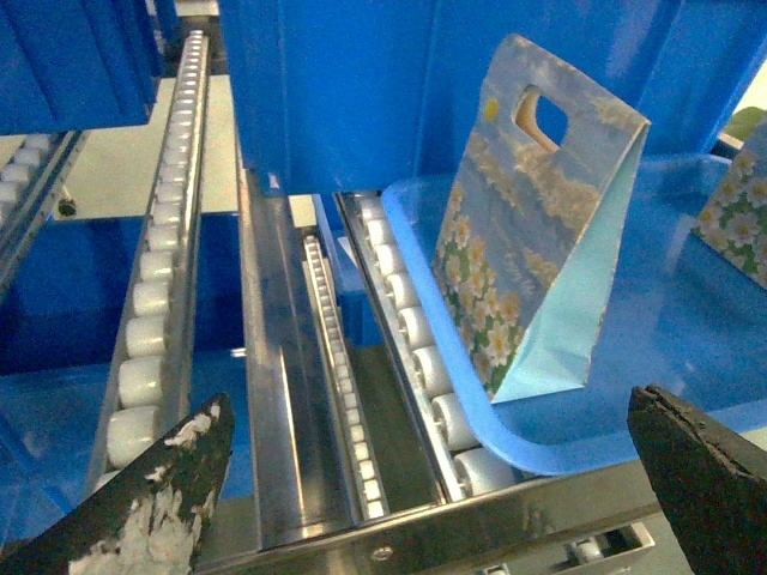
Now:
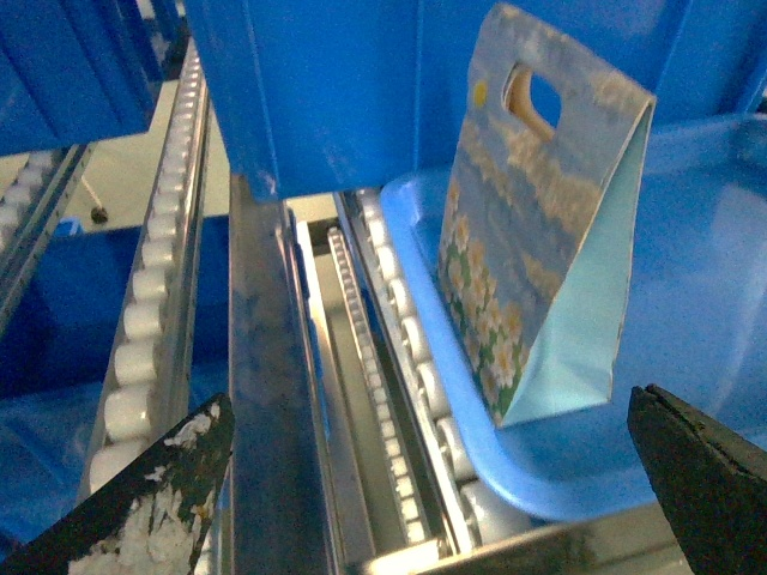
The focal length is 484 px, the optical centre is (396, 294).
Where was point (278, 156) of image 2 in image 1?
[290, 153]
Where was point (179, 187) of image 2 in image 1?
[180, 179]
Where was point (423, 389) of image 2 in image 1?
[420, 371]
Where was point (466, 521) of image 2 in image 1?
[459, 483]
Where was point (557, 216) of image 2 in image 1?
[559, 214]
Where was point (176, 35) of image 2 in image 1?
[173, 34]
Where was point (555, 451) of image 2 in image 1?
[539, 427]
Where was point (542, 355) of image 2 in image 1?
[534, 338]
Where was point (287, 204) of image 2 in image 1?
[290, 200]
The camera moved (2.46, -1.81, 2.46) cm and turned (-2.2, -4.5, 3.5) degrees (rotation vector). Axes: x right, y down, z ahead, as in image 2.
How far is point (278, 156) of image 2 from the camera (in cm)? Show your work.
Same point in image 1: (290, 153)
Lens distortion: small
Without the rotation = (290, 153) rotated by (2.2, 4.5, -3.5) degrees = (319, 140)
Disparity in x = 319 − 278 = 41 px
Pixels from centre = 319 − 396 = -77 px
Depth = (focal length × move right − pixels from centre × move ahead) ÷ disparity = (484 × 2.46 − (-77) × 2.46) ÷ 41 = (1190.64 − (-189.42)) ÷ 41 = 1380.06 ÷ 41 = 33.7 cm
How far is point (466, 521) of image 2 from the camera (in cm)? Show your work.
Same point in image 1: (459, 483)
Lens distortion: small
Without the rotation = (459, 483) rotated by (2.2, 4.5, -3.5) degrees = (508, 459)
Disparity in y = 459 − 521 = -62 px
Pixels from centre = 459 − 294 = 165 px
Depth = (focal length × move down − pixels from centre × move ahead) ÷ disparity = (484 × (-1.81) − 165 × 2.46) ÷ (-62) = (-876.04 − 405.9) ÷ (-62) = -1281.94 ÷ (-62) = 20.7 cm
